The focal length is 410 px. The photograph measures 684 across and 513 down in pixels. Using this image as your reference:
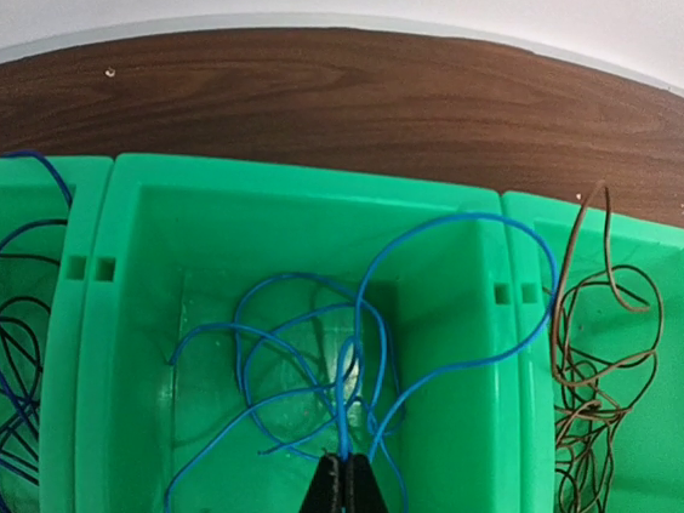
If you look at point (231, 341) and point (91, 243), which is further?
point (231, 341)

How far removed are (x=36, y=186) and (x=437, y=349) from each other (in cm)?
14.5

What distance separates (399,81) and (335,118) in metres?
0.055

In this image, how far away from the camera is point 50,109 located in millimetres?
191

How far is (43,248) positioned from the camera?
0.141 metres

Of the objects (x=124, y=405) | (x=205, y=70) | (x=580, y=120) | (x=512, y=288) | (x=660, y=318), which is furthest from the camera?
(x=580, y=120)

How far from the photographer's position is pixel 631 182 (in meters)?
0.262

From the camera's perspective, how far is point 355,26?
0.263m

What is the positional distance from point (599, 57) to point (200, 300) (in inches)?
16.93

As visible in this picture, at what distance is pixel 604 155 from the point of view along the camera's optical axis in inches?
10.39

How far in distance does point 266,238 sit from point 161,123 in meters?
0.116

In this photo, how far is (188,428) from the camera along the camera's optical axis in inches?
6.00

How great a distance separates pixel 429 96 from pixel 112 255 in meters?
0.212

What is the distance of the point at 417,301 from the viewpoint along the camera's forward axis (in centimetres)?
16.5

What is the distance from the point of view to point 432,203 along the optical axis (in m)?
0.119

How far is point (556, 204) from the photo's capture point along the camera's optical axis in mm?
129

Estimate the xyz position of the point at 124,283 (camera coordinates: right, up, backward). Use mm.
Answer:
(-57, -7, -96)

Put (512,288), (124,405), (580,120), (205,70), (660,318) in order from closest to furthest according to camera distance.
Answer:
(124,405) < (512,288) < (660,318) < (205,70) < (580,120)

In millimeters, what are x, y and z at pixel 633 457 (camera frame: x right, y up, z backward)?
(150, -103, -155)

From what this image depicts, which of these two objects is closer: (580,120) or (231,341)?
(231,341)

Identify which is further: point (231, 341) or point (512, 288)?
point (231, 341)

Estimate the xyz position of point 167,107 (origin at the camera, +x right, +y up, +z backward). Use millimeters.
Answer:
(-97, 84, -204)

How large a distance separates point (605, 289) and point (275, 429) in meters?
0.181
